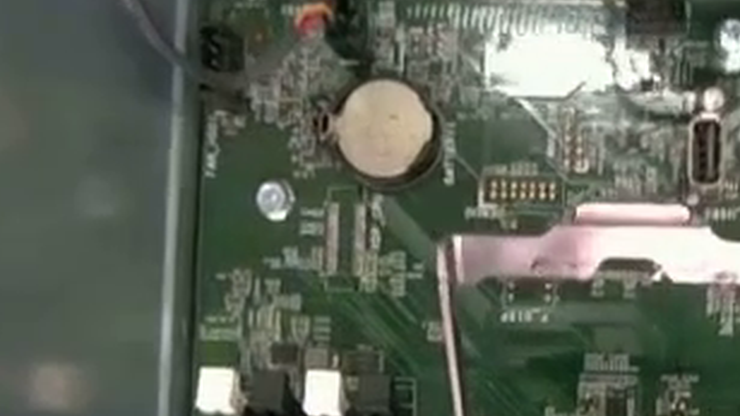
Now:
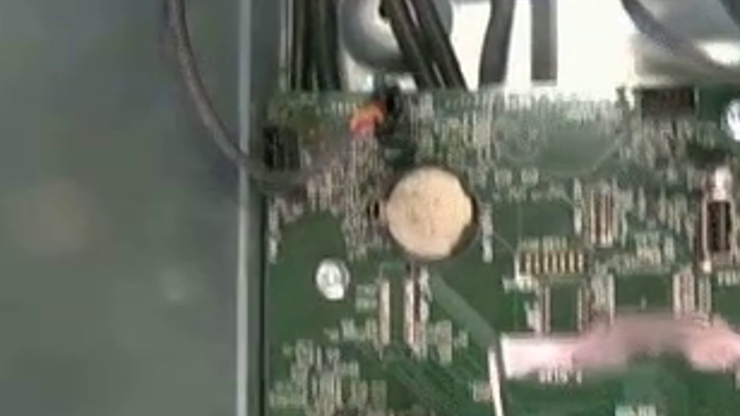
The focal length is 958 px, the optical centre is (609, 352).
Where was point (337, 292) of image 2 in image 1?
[280, 214]
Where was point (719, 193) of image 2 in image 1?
[709, 114]
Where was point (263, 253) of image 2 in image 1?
[199, 170]
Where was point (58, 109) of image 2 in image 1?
out of view
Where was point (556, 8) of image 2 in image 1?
out of view
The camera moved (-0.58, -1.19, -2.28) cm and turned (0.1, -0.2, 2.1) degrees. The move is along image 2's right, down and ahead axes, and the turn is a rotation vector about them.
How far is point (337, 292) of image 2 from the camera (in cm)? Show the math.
Match in image 1: (280, 214)
Lens distortion: small
Without the rotation = (280, 214) rotated by (-0.1, 0.2, -2.1) degrees = (279, 228)
Disparity in y = 228 − 292 = -64 px
Pixels from centre = 228 − 352 = -124 px
Depth = (focal length × move down − pixels from centre × move ahead) / disparity = (958 × (-1.19) − (-124) × (-2.28)) / (-64) = (-1140.02 − 282.72) / (-64) = -1422.74 / (-64) = 22.2 cm
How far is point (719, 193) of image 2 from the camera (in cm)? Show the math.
Match in image 1: (709, 114)
Lens distortion: small
Without the rotation = (709, 114) rotated by (-0.1, 0.2, -2.1) degrees = (704, 112)
Disparity in y = 112 − 193 = -81 px
Pixels from centre = 112 − 352 = -240 px
Depth = (focal length × move down − pixels from centre × move ahead) / disparity = (958 × (-1.19) − (-240) × (-2.28)) / (-81) = (-1140.02 − 547.2) / (-81) = -1687.22 / (-81) = 20.8 cm
